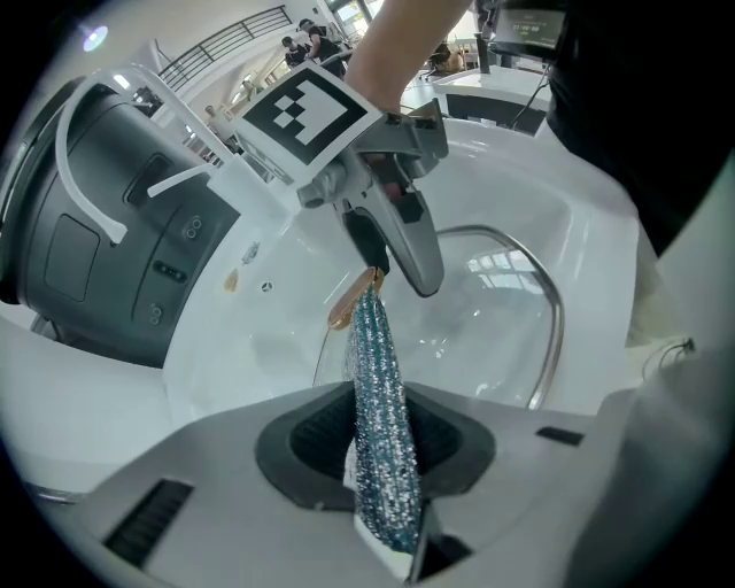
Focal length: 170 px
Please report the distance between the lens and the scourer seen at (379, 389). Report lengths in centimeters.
7.7 centimeters
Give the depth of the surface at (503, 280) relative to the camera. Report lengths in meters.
0.226 meters
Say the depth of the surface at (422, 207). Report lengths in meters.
0.106 meters
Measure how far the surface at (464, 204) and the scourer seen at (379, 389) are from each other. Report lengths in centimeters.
25.4 centimeters
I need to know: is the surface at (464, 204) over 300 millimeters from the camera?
No
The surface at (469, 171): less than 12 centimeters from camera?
No
